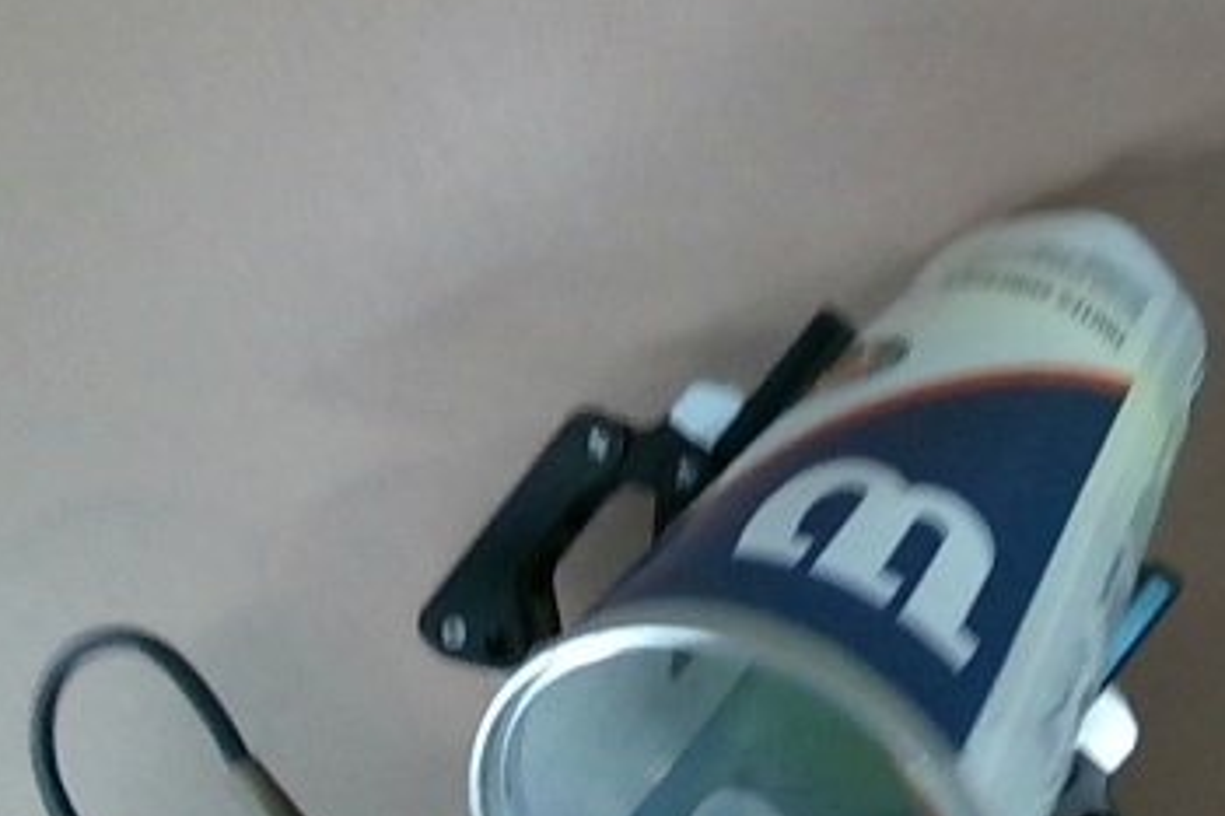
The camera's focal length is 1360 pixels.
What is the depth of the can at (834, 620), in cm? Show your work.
Actual span ≈ 6.5 cm
Opposite edges: (648, 556), (1081, 705)
Span in the image = sqrt((1081 - 648)^2 + (705 - 556)^2) = 458 px
Depth = focal length * actual span / span in the image = 1360 * 6.5 / 458 = 19.3 cm
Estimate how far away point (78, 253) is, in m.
0.467
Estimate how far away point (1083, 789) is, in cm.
22.8
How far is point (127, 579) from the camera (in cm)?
53.4
